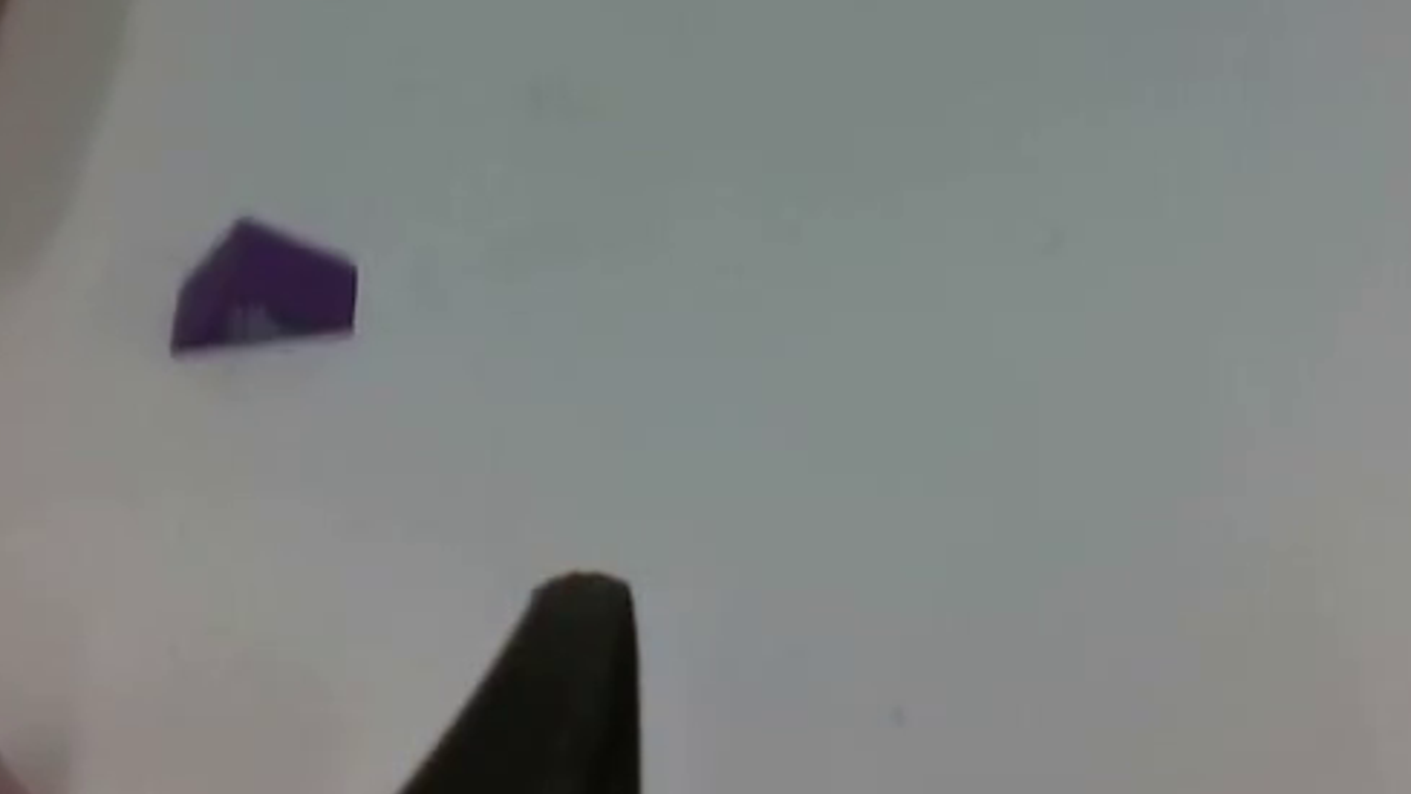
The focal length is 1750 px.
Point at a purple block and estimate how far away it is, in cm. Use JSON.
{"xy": [264, 293], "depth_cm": 55.5}
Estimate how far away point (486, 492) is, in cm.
51.3
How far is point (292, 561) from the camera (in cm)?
50.3
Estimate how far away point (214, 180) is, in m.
0.607
